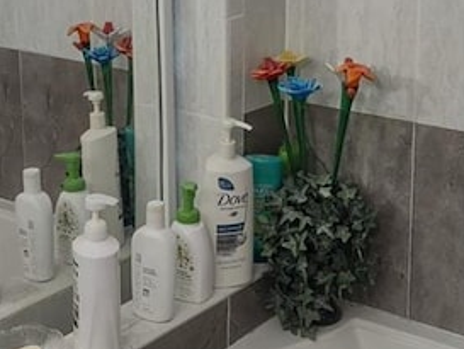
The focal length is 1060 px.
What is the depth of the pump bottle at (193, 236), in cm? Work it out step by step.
Edge pixels: (190, 181), (198, 305)
Actual span ≈ 22.4 cm
Span in the image = √((198 − 190)² + (305 − 181)²) = 124 px
Depth = focal length × actual span / span in the image = 1060 × 22.4 / 124 = 191.5 cm
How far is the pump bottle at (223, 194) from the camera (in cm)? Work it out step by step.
Edge pixels: (228, 117), (227, 291)
Actual span ≈ 32.4 cm
Span in the image = √((228 − 227)² + (291 − 117)²) = 174 px
Depth = focal length × actual span / span in the image = 1060 × 32.4 / 174 = 197.4 cm
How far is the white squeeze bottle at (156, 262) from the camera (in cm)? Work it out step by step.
Edge pixels: (153, 200), (153, 324)
Actual span ≈ 21.3 cm
Span in the image = 324 − 200 = 124 px
Depth = focal length × actual span / span in the image = 1060 × 21.3 / 124 = 182.1 cm
